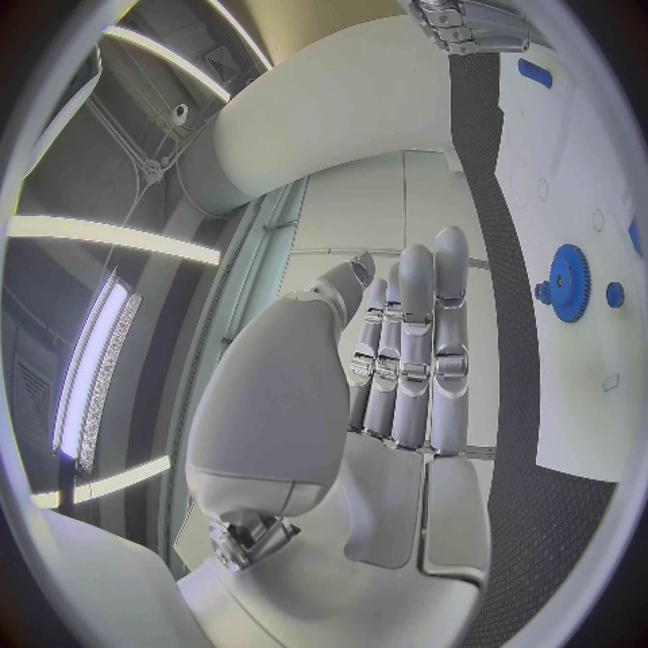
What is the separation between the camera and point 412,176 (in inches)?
44.20

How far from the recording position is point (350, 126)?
77.5 centimetres

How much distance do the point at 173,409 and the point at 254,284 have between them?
51.41 inches

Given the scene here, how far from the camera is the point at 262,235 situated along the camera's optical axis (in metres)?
1.832

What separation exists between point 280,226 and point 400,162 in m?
1.232

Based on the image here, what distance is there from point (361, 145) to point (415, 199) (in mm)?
488

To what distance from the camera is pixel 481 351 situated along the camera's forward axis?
2.531 ft

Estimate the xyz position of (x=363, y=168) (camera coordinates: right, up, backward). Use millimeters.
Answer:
(311, 1068, -1315)

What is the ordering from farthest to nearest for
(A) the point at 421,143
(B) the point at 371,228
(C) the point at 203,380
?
(C) the point at 203,380
(B) the point at 371,228
(A) the point at 421,143

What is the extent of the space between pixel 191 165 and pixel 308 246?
4.122 feet

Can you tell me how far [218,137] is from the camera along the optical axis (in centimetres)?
92.8

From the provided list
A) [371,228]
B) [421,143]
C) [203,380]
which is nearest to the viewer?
[421,143]

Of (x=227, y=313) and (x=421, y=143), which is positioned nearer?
(x=421, y=143)

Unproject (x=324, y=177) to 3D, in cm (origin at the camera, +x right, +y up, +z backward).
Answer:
(-2.0, 108.3, -146.6)

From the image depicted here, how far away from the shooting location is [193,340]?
144.8 cm

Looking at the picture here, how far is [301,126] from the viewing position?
0.827m

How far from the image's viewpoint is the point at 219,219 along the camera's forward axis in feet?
5.439

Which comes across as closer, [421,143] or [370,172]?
[421,143]

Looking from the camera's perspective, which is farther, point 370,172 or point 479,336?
point 370,172

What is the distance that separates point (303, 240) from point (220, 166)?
867 mm

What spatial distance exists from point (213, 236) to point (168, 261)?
0.521m

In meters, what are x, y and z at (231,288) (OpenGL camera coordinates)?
(-0.954, 0.308, -1.686)

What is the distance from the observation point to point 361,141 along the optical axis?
831 mm
